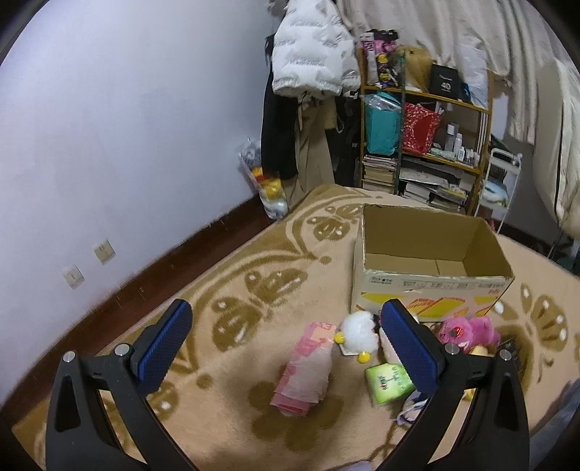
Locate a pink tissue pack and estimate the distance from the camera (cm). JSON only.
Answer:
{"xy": [308, 366], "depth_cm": 23.6}

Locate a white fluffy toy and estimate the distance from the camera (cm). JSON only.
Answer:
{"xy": [357, 335], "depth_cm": 24.5}

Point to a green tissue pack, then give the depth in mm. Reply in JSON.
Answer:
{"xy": [388, 382], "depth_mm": 203}

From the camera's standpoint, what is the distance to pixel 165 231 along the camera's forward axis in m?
1.016

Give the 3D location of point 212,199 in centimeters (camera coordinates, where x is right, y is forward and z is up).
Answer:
(-41.3, 118.3, 20.3)

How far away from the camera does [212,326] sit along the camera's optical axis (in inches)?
12.63

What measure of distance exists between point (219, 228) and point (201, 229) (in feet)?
0.379

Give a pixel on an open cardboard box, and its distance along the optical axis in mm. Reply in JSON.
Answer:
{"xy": [431, 286], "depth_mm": 224}

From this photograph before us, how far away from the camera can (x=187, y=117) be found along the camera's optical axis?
88.4 centimetres

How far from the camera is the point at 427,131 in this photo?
85.1cm

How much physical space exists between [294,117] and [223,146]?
41.0cm

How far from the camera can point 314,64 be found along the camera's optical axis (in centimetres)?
68.5

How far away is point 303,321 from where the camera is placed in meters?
0.312

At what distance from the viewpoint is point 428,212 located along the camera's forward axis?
315mm

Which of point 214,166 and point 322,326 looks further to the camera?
point 214,166

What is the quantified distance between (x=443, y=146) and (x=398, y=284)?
1.158 metres

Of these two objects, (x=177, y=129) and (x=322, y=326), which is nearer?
(x=322, y=326)

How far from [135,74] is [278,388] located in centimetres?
113.4

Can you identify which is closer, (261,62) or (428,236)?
(428,236)

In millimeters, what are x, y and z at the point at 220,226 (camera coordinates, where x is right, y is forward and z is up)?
(-386, 1272, 60)

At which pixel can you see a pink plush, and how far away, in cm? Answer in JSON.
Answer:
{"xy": [468, 328], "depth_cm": 21.2}

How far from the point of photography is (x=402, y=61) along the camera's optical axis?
28.40 inches

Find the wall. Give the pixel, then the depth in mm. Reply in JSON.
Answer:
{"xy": [109, 145], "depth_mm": 643}
